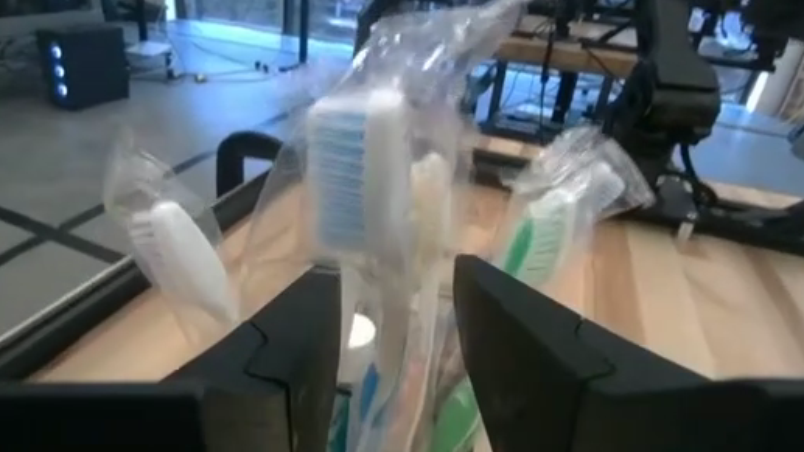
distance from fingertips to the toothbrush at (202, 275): 5.3 centimeters
